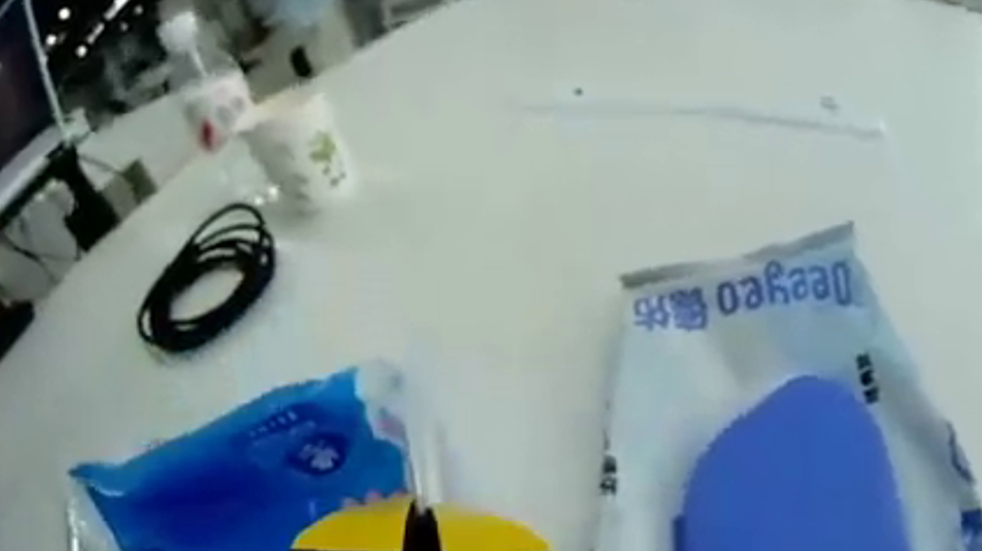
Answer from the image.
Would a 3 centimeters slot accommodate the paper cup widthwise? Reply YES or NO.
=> NO
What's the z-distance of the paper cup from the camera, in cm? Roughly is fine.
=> 30
